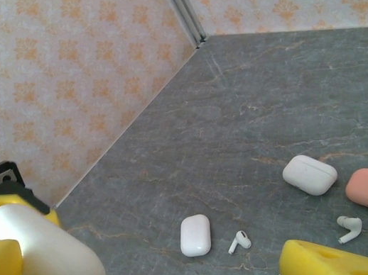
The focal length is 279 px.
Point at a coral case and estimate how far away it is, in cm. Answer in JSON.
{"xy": [363, 188], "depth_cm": 30.8}
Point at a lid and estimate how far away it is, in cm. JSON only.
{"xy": [42, 264], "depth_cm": 9.4}
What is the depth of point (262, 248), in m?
0.348
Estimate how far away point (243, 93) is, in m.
0.551
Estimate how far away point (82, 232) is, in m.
0.561
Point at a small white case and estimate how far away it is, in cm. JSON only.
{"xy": [195, 235], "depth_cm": 39.0}
